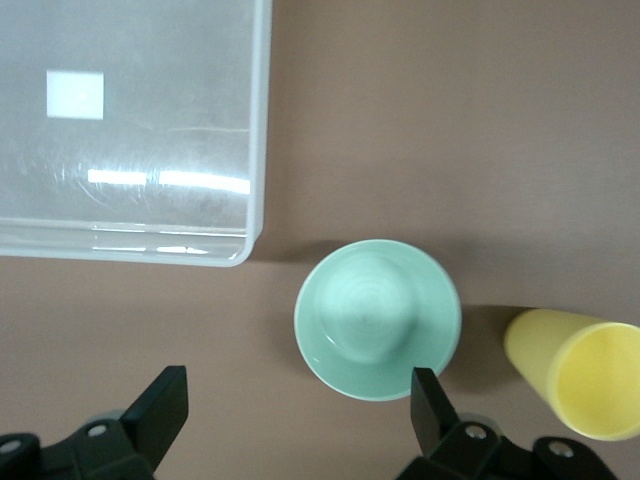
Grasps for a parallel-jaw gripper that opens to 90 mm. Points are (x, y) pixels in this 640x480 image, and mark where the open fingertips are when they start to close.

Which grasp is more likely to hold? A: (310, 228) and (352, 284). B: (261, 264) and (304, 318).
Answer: A

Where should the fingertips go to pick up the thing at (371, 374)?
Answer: [[412, 288], [449, 268]]

